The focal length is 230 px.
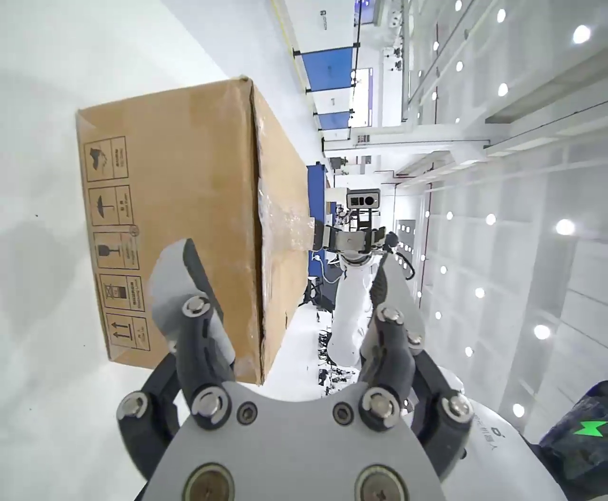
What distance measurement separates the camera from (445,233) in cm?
648.4

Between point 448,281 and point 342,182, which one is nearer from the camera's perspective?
point 448,281

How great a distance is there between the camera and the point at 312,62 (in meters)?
3.953

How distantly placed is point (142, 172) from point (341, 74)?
5.427 metres

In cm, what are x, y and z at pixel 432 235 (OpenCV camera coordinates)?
(438.5, -63.7, 717.0)

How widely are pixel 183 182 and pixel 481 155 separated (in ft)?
20.992

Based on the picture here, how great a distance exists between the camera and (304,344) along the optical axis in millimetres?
5515

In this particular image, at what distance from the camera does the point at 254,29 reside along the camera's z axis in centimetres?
218.9

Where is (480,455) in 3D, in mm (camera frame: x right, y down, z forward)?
(314, 337, 344)

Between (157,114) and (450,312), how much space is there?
7.627 m

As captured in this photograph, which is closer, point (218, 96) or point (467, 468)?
point (218, 96)

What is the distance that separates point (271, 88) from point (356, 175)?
203.22 inches

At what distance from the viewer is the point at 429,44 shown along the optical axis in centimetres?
529.8

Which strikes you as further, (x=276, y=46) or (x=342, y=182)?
(x=342, y=182)

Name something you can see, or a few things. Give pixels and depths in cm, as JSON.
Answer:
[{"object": "box", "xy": [181, 213], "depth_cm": 17.9}]

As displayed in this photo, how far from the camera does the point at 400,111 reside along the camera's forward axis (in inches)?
219.21

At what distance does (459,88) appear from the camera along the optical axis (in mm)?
4791

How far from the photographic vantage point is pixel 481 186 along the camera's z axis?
16.613ft
